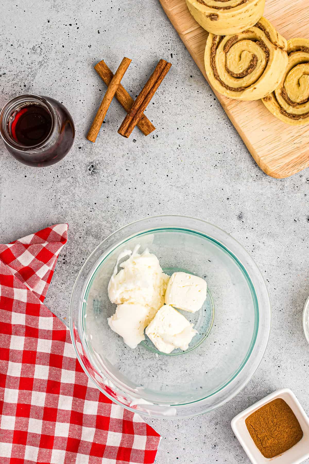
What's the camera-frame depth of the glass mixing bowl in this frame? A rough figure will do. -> 47cm.
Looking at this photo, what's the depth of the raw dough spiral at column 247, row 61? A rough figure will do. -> 44cm.
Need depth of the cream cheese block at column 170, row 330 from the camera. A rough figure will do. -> 43cm.
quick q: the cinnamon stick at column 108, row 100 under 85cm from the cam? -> Yes.
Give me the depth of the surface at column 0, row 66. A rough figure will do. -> 47cm.
